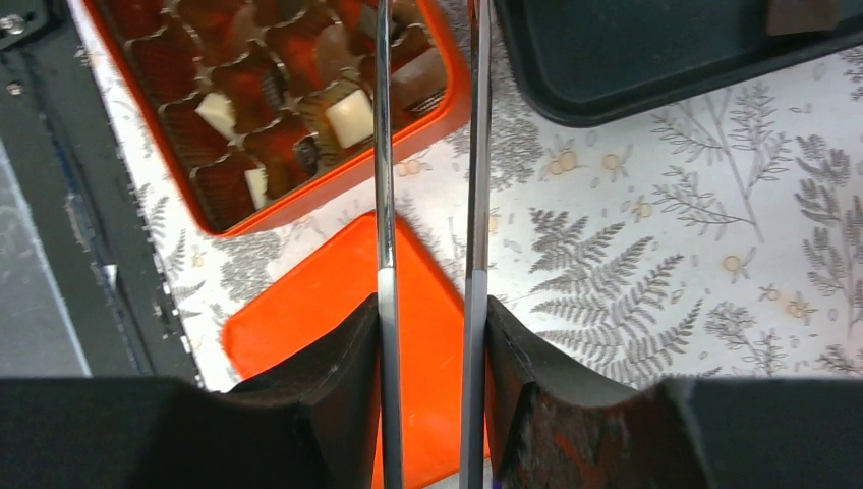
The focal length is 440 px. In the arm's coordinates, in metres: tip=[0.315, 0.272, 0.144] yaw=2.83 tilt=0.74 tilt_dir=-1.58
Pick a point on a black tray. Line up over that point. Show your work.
Black tray: at (613, 56)
Where the gripper would land: (492, 242)
Error right in the picture ≈ 0.066 m
Error up in the picture ≈ 0.106 m
Picture right, in the arm's axes = (cos(yaw), sin(yaw)) = (cos(2.83), sin(2.83)) = (-0.952, 0.307)
Picture up, in the arm's axes = (-sin(yaw), cos(yaw)) = (-0.307, -0.952)
Move = error right × picture right + error up × picture up = 0.066 × (-0.952, 0.307) + 0.106 × (-0.307, -0.952) = (-0.095, -0.081) m
New position = tip + move = (0.315, 0.272) + (-0.095, -0.081) = (0.220, 0.191) m
Length of the move = √((-0.095)² + (-0.081)²) = 0.125 m
Lined up already (within 0.02 m)? 0.125 ≥ 0.02, so no
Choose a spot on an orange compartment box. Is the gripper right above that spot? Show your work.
Orange compartment box: at (274, 55)
Where the gripper would land: (492, 242)
Error right in the picture ≈ -0.121 m
Error up in the picture ≈ 0.110 m
Picture right, in the arm's axes = (cos(yaw), sin(yaw)) = (cos(2.83), sin(2.83)) = (-0.952, 0.307)
Picture up, in the arm's axes = (-sin(yaw), cos(yaw)) = (-0.307, -0.952)
Move = error right × picture right + error up × picture up = -0.121 × (-0.952, 0.307) + 0.110 × (-0.307, -0.952) = (0.081, -0.142) m
New position = tip + move = (0.315, 0.272) + (0.081, -0.142) = (0.396, 0.130) m
Length of the move = √(0.081² + (-0.142)²) = 0.163 m
Lined up (within 0.02 m)? 0.163 ≥ 0.02, so no
